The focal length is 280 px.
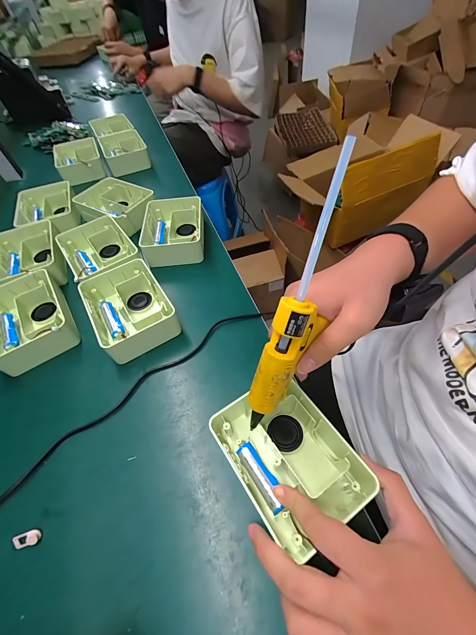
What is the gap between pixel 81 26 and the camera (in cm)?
171.6

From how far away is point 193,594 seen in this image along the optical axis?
0.816 feet

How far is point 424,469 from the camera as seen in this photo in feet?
0.96

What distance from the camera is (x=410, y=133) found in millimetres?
1012

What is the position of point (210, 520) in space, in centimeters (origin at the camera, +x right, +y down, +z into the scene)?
(-2.8, 20.3, 28.1)

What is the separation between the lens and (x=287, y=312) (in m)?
0.23

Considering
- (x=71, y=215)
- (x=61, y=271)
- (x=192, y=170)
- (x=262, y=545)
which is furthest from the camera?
(x=192, y=170)

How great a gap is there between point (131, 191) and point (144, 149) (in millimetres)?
182

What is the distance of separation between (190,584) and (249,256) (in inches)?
39.52

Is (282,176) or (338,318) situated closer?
(338,318)

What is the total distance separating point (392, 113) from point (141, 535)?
1830 millimetres

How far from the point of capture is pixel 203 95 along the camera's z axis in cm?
96.8

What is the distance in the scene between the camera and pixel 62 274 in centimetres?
48.3

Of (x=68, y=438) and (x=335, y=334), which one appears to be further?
(x=68, y=438)

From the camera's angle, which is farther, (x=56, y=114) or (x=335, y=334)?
(x=56, y=114)

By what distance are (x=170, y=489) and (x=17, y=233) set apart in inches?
21.00

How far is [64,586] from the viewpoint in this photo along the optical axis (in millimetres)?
258

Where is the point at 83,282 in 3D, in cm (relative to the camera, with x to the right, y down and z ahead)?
(-23.6, -5.3, 42.9)

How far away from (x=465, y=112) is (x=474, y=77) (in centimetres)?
12.9

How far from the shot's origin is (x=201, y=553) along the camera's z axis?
0.875 ft

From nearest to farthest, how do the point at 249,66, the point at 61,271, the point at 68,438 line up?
the point at 68,438, the point at 61,271, the point at 249,66

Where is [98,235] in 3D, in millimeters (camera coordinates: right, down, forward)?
(-261, -153, 525)

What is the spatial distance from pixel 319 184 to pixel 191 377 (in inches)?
34.49
